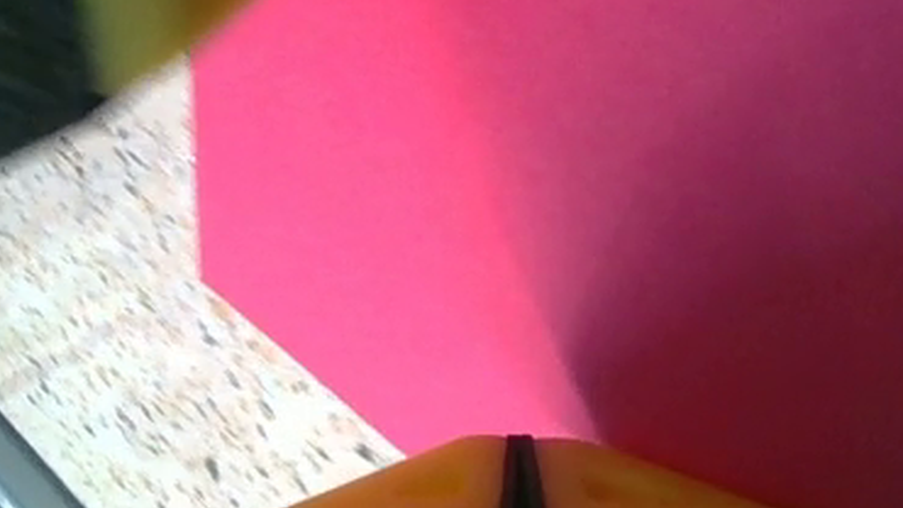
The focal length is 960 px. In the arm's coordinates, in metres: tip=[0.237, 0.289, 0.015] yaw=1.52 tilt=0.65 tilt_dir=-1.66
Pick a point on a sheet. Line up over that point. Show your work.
Sheet: pixel (774, 91)
Where the gripper would land: (574, 427)
Offset right in the picture: about 0.017 m
Offset up in the picture: about 0.042 m
Picture right, in the arm's axes = (cos(yaw), sin(yaw)) = (cos(1.52), sin(1.52)) = (0.051, 0.999)
Picture up, in the arm's axes = (-sin(yaw), cos(yaw)) = (-0.999, 0.051)
Move = offset right * picture right + offset up * picture up = 0.017 * (0.051, 0.999) + 0.042 * (-0.999, 0.051) = (-0.041, 0.019) m
Goal = tip + move = (0.237, 0.289) + (-0.041, 0.019) = (0.196, 0.308) m
Length of the move = sqrt((-0.041)^2 + 0.019^2) = 0.045 m
Already lined up (within 0.02 m)? 0.045 >= 0.02, so no
